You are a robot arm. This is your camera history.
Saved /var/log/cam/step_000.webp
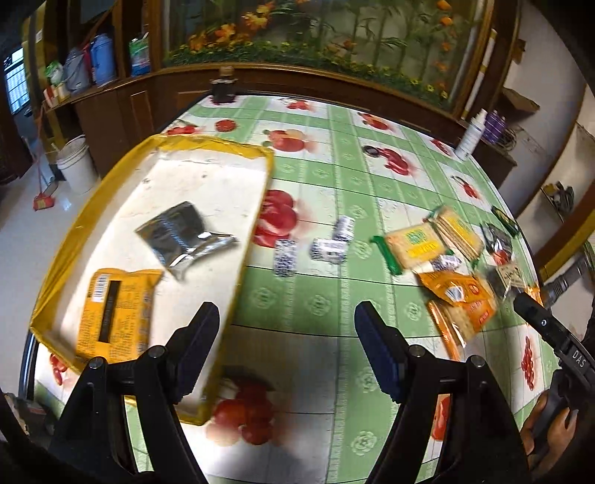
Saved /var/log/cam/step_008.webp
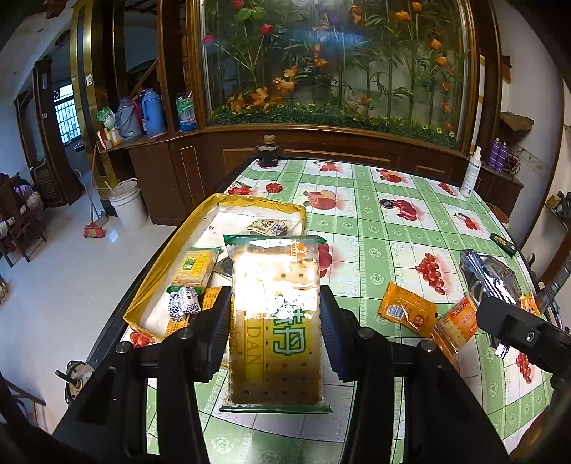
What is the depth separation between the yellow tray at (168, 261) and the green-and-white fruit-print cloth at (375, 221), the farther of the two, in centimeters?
roughly 11.0cm
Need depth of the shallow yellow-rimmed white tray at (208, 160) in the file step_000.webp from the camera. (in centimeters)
roughly 29.3cm
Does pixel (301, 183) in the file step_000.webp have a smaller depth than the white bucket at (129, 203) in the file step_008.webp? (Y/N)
Y
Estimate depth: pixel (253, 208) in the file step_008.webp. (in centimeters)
roughly 42.6cm
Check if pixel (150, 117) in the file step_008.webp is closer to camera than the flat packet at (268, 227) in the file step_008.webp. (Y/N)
N
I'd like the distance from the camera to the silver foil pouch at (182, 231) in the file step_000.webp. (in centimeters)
roughly 19.9cm
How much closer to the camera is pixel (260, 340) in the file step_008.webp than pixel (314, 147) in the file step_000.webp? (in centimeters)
26.6cm
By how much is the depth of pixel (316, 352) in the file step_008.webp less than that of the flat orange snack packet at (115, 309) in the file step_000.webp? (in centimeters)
5.6cm
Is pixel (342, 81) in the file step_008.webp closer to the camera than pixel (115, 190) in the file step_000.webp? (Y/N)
N
